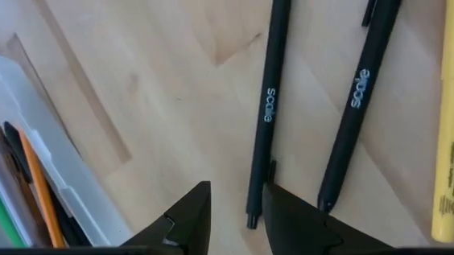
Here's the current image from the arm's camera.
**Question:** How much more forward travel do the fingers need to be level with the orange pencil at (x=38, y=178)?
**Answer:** That'd be 0.089 metres.

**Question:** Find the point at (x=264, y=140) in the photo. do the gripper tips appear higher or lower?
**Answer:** In the photo, the gripper tips appear lower than the point at (x=264, y=140).

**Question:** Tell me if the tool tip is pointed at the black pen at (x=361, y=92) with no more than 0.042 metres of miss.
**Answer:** No.

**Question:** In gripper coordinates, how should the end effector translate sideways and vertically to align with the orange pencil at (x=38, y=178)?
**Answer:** Move the gripper 0.151 metres to the left and 0.039 metres down.

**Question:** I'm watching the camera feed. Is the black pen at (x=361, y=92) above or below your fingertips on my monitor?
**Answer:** In the camera image, the black pen at (x=361, y=92) is above the fingertips.

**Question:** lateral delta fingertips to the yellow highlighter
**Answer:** Maybe 0.099 metres to the right.

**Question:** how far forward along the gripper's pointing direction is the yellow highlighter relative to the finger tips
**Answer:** 0.014 metres forward.

